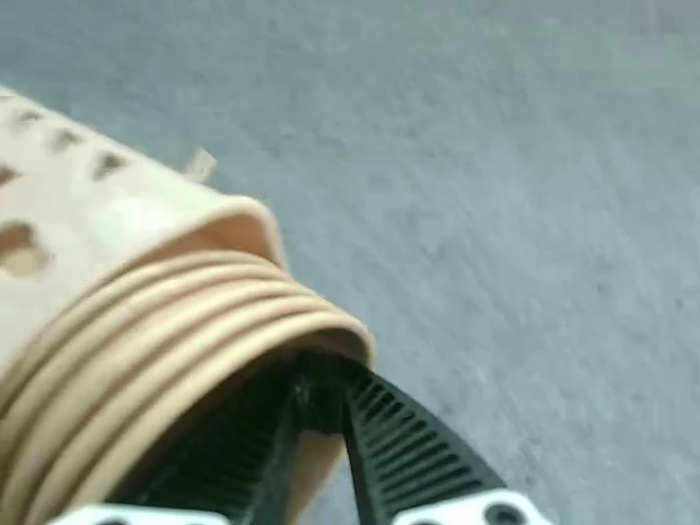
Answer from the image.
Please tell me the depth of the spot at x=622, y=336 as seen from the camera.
0.198 meters
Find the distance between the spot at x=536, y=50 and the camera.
0.256 meters
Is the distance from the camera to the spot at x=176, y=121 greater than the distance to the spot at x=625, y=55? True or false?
false
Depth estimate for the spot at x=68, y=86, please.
0.195 meters
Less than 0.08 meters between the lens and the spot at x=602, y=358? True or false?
false
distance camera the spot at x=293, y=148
0.204 meters
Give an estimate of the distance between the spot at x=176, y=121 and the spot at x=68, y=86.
0.044 meters
